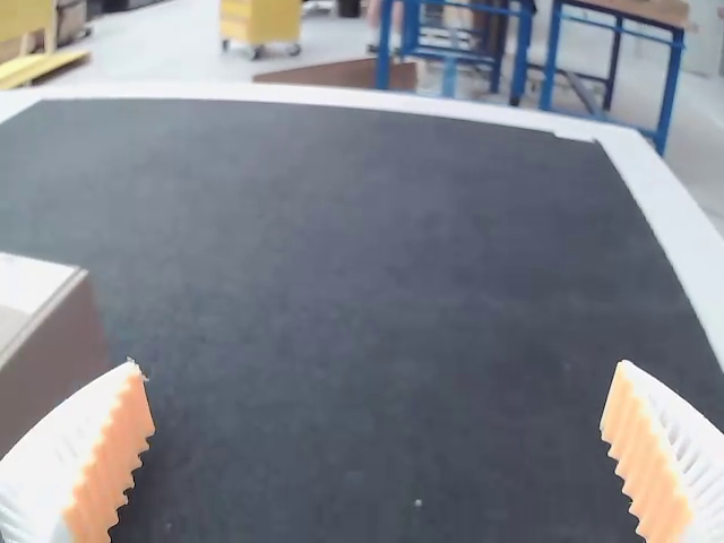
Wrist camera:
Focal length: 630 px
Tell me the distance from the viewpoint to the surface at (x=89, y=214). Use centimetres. 58.9
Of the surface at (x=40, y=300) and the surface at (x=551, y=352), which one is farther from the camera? surface at (x=551, y=352)
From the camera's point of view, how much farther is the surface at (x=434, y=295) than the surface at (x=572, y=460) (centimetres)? 15.1
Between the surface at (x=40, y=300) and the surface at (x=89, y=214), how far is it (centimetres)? 32.7
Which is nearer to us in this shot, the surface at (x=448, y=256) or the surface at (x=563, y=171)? surface at (x=448, y=256)
